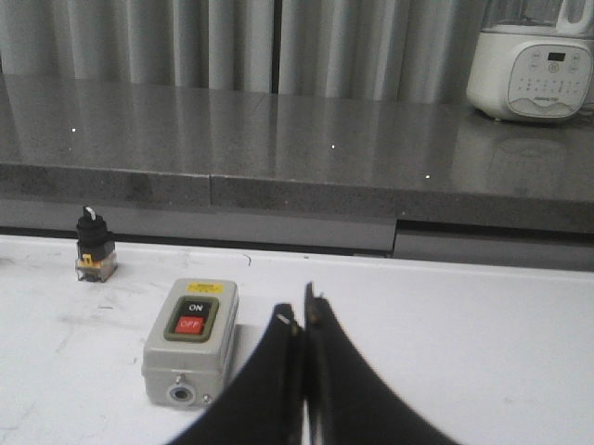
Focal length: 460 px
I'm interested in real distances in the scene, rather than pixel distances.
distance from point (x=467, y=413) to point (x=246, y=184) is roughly 0.315 m
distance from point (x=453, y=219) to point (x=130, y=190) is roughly 0.375 m
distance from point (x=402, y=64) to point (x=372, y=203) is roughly 0.688 m
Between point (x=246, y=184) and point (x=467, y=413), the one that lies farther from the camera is point (x=246, y=184).
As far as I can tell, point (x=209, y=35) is 1.067 m from the camera.
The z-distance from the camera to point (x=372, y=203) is 0.527 m.
